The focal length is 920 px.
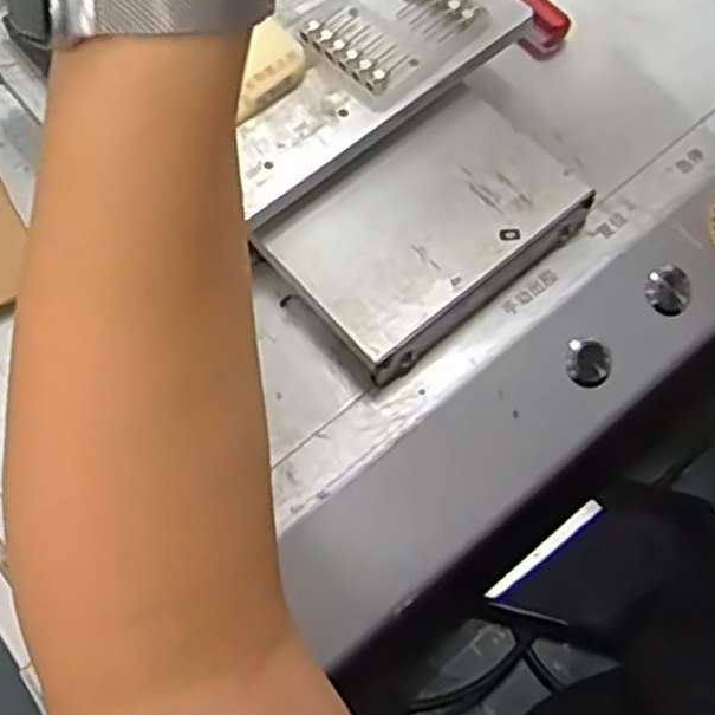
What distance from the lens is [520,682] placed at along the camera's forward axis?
1.544ft

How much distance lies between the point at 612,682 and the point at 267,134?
0.794 feet

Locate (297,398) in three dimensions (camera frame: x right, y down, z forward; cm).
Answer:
(-2.4, 1.6, 37.2)

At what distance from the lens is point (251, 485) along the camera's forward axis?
0.911ft

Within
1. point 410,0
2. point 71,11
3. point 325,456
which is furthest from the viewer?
point 410,0

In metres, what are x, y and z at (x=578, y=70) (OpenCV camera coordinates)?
(0.105, -0.137, 0.438)

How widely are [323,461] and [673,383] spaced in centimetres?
24.8

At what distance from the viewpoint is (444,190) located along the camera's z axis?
382 mm

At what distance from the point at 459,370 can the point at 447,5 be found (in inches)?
6.28

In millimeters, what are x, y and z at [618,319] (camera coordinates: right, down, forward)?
(110, -17, 397)

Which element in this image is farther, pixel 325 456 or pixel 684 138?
pixel 684 138

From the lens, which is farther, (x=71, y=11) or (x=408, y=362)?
(x=408, y=362)

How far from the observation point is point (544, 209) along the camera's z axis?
38.0 centimetres

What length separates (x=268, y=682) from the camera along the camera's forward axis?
0.274 meters

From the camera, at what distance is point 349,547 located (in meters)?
0.356

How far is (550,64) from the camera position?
1.441 ft

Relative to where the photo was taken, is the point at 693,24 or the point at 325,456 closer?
the point at 325,456

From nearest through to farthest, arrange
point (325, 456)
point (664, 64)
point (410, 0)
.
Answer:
point (325, 456), point (410, 0), point (664, 64)

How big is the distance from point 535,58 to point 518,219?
0.110m

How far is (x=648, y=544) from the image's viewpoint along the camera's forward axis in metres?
0.471

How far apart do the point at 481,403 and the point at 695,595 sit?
10.0 cm

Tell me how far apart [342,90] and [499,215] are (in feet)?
0.277

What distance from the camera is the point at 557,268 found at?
1.288ft
